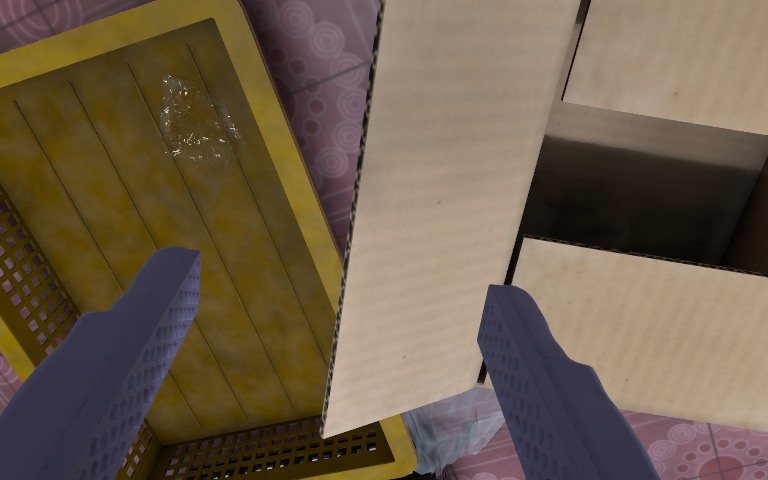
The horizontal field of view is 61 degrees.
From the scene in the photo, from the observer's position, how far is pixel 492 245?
0.877 ft

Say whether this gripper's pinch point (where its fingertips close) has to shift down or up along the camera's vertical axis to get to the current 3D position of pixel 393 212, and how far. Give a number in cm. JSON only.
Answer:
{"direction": "up", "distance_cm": 2.4}

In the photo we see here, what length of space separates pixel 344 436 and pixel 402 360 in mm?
747

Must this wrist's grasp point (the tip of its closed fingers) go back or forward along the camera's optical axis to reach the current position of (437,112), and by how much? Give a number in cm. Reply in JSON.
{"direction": "forward", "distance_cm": 5.0}

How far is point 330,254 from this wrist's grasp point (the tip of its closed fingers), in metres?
0.588

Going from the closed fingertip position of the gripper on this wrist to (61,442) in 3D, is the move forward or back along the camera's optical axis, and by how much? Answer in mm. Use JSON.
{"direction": "back", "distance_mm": 77}

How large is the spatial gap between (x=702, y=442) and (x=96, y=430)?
3.610 ft

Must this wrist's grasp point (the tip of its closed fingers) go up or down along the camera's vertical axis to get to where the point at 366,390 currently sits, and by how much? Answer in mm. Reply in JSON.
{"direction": "down", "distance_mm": 47}

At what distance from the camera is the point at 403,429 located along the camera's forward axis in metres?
0.871

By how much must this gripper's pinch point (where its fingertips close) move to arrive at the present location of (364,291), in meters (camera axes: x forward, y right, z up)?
(0.072, 0.003, -0.004)

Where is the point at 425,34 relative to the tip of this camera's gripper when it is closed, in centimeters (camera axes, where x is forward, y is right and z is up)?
(3.3, 2.3, 7.7)

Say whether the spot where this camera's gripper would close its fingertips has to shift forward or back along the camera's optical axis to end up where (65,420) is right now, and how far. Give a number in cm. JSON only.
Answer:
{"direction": "back", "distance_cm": 7.3}

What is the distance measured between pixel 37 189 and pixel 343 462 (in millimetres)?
559

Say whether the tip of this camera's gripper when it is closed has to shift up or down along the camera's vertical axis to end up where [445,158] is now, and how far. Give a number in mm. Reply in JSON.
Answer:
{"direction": "up", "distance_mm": 43}

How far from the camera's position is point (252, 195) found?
2.804 ft

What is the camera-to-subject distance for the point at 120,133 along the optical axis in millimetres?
829

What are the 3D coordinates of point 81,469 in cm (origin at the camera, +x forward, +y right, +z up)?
(9.1, -4.2, -3.2)

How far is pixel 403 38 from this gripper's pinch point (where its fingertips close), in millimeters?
82

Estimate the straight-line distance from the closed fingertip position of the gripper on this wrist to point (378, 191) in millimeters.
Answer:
62

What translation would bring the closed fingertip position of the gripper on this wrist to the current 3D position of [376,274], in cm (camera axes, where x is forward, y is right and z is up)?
(7.2, 0.7, 0.2)
